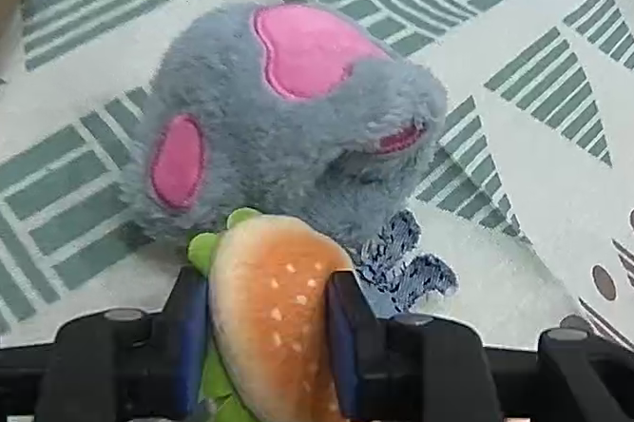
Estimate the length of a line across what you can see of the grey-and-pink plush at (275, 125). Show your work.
Physical span ≈ 9.7 cm
Endpoints: (138, 120), (444, 133)
Apparent span = √((444 − 138)² + (133 − 120)²) = 306 px
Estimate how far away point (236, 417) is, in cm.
13.7
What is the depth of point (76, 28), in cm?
28.4
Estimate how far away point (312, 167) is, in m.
0.20
